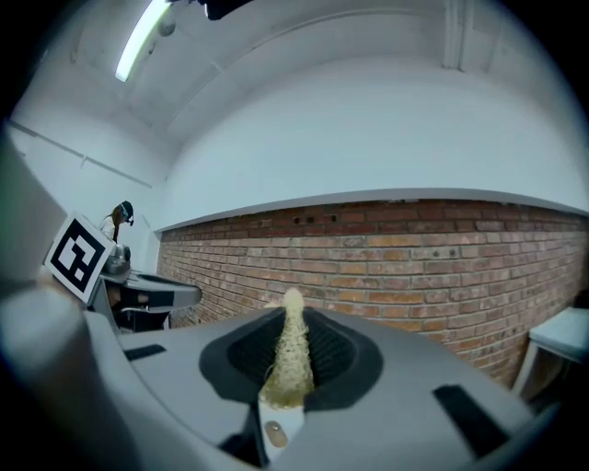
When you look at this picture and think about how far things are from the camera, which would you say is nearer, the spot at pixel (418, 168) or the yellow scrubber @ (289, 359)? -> yellow scrubber @ (289, 359)
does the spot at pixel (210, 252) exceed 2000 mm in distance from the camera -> no
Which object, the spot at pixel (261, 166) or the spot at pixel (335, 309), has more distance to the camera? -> spot at pixel (261, 166)
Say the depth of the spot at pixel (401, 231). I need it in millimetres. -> 507
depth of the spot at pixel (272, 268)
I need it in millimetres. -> 718
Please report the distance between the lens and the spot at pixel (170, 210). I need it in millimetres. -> 1266
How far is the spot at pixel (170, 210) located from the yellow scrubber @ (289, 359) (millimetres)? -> 1905
